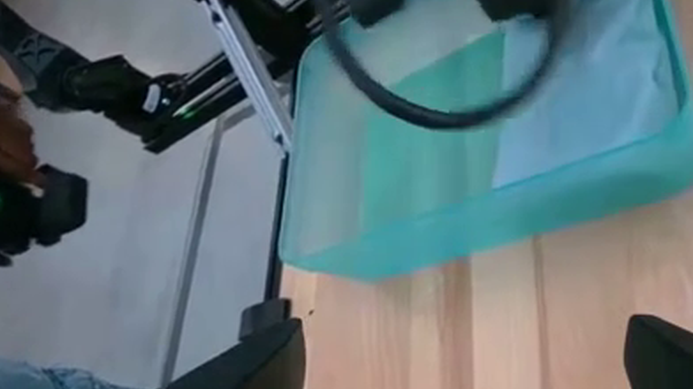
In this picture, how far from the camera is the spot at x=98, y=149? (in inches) ~150.7 inches
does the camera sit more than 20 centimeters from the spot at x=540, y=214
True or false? true
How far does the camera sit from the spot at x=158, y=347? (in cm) ~232.0 centimeters
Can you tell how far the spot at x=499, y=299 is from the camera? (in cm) ~31.9 centimeters
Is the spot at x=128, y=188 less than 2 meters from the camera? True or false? false
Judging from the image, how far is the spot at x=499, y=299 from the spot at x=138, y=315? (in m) ~2.474 meters
